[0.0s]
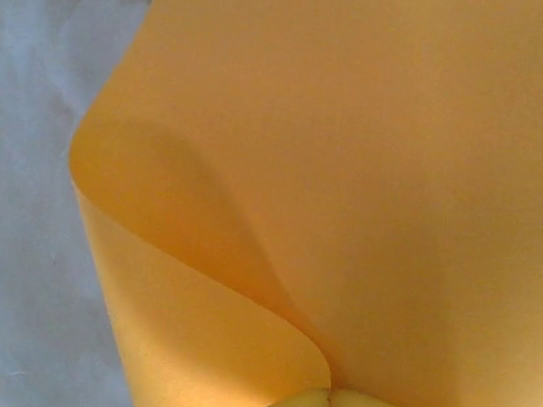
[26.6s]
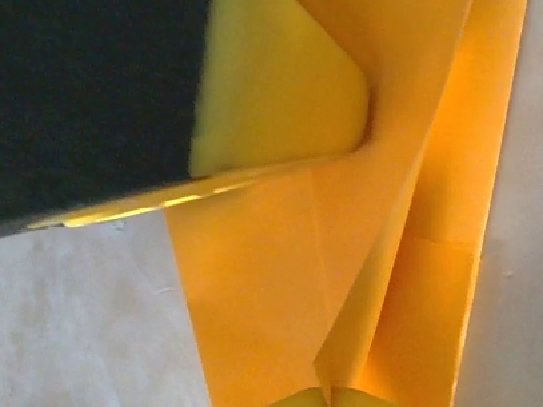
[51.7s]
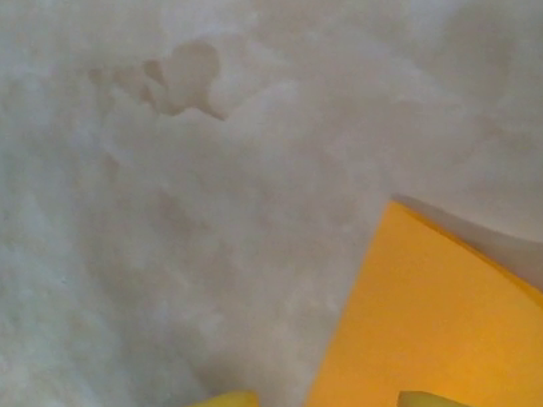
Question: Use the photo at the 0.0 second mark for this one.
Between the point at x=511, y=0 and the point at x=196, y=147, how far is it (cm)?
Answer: 6.1 cm

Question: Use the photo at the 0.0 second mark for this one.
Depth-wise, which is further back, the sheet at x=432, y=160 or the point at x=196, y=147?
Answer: the point at x=196, y=147

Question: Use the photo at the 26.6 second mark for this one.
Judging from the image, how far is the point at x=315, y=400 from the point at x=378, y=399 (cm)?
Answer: 1.0 cm

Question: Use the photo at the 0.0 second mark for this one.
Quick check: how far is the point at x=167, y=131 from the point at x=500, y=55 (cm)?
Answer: 6.5 cm

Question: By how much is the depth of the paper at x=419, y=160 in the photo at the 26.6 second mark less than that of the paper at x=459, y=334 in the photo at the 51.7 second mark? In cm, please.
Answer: 4.7 cm

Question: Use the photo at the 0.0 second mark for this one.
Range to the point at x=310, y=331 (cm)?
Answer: 9.3 cm

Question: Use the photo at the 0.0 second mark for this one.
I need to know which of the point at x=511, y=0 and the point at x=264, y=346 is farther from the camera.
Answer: the point at x=264, y=346

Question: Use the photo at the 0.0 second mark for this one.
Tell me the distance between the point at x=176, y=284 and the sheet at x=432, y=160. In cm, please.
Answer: 6.0 cm

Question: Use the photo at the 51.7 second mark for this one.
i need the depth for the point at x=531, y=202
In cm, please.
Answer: 12.5 cm

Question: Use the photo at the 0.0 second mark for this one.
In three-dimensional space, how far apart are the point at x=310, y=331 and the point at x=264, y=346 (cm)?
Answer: 1.1 cm

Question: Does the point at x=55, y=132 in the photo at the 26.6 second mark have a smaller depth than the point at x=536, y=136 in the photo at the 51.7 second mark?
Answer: yep

